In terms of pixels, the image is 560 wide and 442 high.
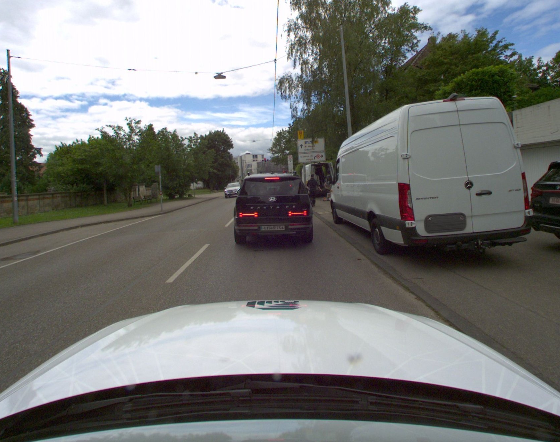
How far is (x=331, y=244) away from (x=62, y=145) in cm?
3185

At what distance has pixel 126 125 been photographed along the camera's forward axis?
2167 centimetres

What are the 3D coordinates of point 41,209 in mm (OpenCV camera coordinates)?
(-16362, -777, 21505)

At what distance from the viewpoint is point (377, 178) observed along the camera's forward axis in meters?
5.97

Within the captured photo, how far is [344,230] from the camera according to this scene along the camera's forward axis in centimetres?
932

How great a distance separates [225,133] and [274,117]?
129 feet

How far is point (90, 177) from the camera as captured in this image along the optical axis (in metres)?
26.0

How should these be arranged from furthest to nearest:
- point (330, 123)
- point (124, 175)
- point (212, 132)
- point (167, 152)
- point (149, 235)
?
point (212, 132) > point (167, 152) > point (124, 175) > point (330, 123) > point (149, 235)

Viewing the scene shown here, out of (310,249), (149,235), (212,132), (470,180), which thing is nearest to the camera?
(470,180)

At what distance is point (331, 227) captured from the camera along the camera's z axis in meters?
10.1

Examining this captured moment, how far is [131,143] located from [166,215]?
8103 millimetres

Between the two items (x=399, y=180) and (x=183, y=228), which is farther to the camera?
(x=183, y=228)

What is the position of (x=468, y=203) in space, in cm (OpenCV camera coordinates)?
(282, -27, 497)

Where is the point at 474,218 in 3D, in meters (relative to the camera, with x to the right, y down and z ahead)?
(2.91, -0.06, 5.00)

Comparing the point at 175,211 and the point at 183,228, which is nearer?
the point at 183,228

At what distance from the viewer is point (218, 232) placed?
9.59 meters

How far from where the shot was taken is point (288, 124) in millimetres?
62549

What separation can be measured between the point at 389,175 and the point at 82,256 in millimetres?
6927

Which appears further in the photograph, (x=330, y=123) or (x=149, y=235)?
(x=330, y=123)

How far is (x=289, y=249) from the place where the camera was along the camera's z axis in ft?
23.6

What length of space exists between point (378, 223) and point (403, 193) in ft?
4.30

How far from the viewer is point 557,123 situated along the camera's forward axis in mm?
10374

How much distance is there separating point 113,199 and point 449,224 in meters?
35.0
